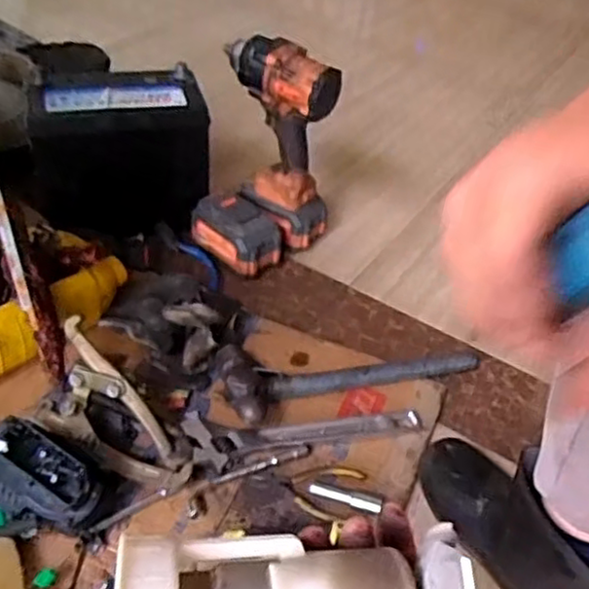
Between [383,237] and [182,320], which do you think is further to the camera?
[383,237]

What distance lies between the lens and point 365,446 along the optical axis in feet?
2.610

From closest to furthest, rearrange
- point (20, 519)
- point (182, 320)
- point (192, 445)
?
point (20, 519)
point (192, 445)
point (182, 320)

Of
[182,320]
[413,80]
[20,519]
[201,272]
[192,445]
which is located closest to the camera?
[20,519]

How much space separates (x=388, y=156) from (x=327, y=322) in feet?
1.767

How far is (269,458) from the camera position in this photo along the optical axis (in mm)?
771

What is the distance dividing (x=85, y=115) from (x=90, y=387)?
385 mm

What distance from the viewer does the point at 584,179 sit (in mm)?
152

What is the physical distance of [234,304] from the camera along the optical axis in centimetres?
95.4

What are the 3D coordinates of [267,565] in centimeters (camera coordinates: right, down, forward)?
(-1.0, 9.9, 25.2)

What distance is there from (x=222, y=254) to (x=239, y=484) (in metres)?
0.386

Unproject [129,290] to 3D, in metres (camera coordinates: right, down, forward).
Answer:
(-0.217, -0.005, 0.928)

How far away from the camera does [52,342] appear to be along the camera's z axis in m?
0.773

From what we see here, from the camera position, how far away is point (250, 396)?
772 mm

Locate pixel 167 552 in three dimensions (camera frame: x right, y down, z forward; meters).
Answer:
(-0.044, 0.090, 0.241)

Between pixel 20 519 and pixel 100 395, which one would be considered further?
pixel 100 395

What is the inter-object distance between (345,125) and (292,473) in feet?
2.931

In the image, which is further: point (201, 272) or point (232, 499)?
point (201, 272)

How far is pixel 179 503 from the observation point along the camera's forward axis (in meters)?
0.725

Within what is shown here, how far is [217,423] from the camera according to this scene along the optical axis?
806mm

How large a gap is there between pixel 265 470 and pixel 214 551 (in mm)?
520

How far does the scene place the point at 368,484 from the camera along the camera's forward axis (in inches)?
29.87

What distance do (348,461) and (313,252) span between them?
0.398 m
